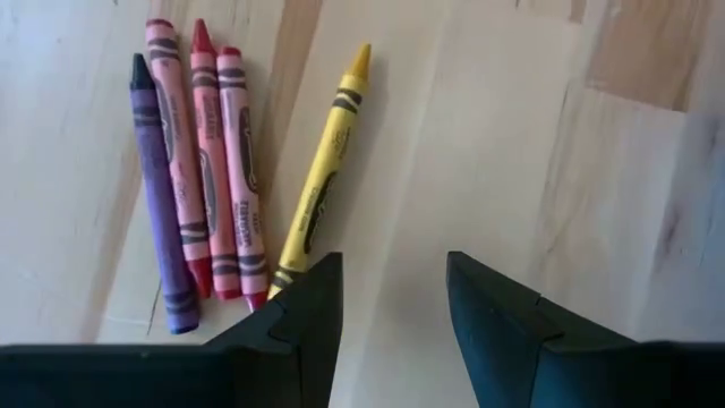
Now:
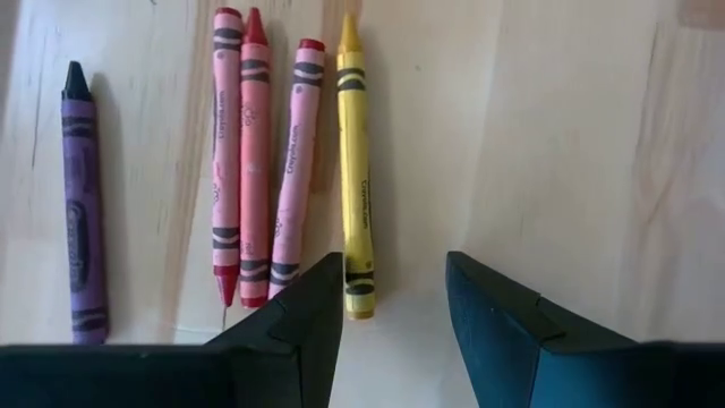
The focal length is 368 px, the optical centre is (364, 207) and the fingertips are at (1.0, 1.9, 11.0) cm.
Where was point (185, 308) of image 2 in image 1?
[114, 300]
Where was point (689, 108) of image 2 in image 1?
[589, 157]
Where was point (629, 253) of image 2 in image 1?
[530, 277]
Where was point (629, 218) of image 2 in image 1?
[533, 247]
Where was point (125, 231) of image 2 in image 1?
[60, 222]
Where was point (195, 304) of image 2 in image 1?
[124, 296]
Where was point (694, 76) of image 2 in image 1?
[595, 130]
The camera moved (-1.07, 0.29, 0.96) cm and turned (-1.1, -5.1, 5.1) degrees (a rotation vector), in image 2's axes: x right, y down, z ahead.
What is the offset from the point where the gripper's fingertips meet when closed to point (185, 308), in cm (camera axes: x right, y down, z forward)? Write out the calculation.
Same point in image 1: (114, 300)
Lens distortion: small, but there's too little parallax to triangulate reliably
Estimated depth ≈ 11.7 cm
Right of the camera = (x - centre x) × depth / focal length = (185 - 364) × 11.7 / 368 = -5.7 cm
Down from the camera = (y - centre y) × depth / focal length = (308 - 207) × 11.7 / 368 = 3.2 cm
Offset = (right, down, depth) - fingertips = (-5.7, 3.2, 11.7) - (1.0, 1.9, 11.0) = (-6.7, 1.3, 0.7) cm
Between the fingers? no
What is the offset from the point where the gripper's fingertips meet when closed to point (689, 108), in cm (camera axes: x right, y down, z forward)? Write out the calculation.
Same point in image 1: (589, 157)
Lens distortion: small
Without the rotation = (589, 157) rotated by (1.1, 5.1, -5.1) degrees = (631, 124)
Parallax in x = 631 - 689 = -58 px
Pixels from centre = 631 - 364 = 267 px
Depth = (focal length × move right - pixels from centre × move ahead) / parallax = (368 × (-1.07) - 267 × 0.96) / (-58) = (-393.76 - 256.32) / (-58) = -650.08 / (-58) = 11.2 cm
Right of the camera = (x - centre x) × depth / focal length = (689 - 364) × 11.2 / 368 = 9.9 cm
Down from the camera = (y - centre y) × depth / focal length = (108 - 207) × 11.2 / 368 = -3.0 cm
Offset = (right, down, depth) - fingertips = (9.9, -3.0, 11.2) - (1.0, 1.9, 11.0) = (8.9, -4.9, 0.2) cm
Between the fingers? no
